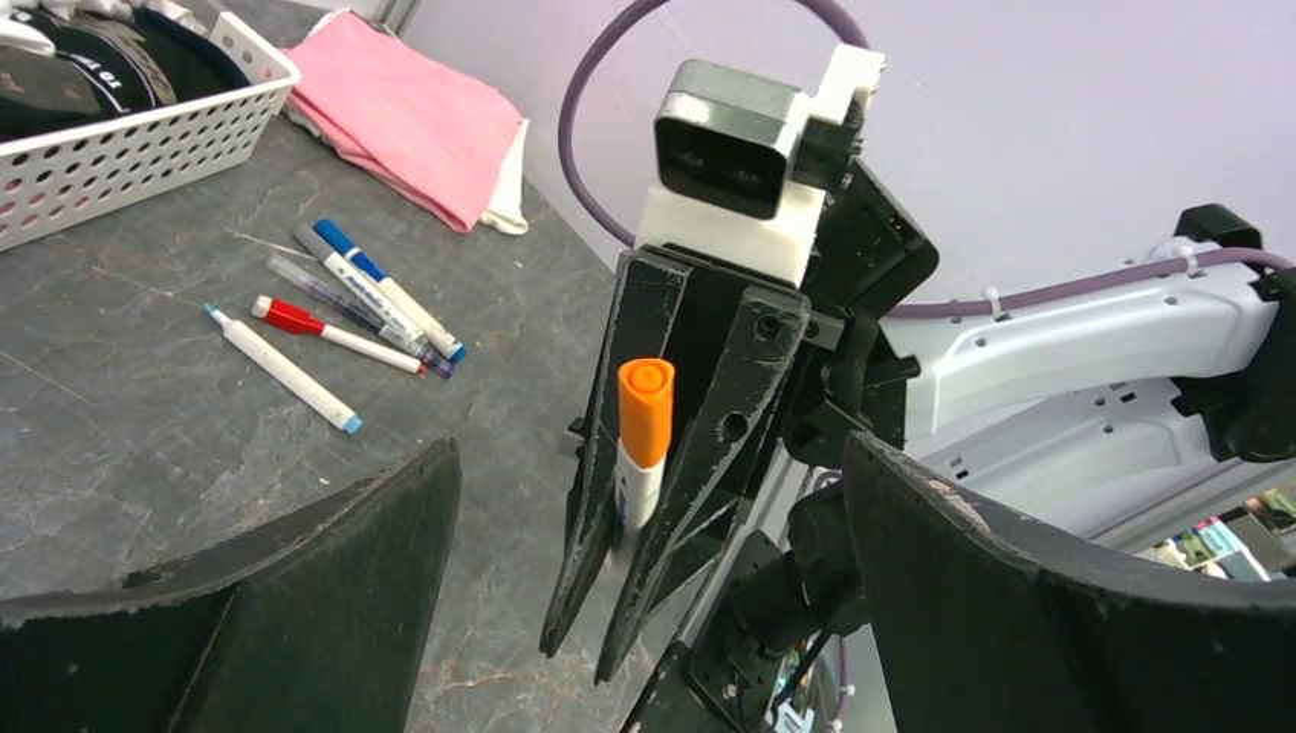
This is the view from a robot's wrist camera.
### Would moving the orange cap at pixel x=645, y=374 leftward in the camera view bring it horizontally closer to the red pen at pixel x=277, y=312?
yes

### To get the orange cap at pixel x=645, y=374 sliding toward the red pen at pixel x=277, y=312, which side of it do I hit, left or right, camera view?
right

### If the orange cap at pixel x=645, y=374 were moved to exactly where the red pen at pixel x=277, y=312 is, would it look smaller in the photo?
yes

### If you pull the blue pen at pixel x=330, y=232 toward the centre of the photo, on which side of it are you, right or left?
right

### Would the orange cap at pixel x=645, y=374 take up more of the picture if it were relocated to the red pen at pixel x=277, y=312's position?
no

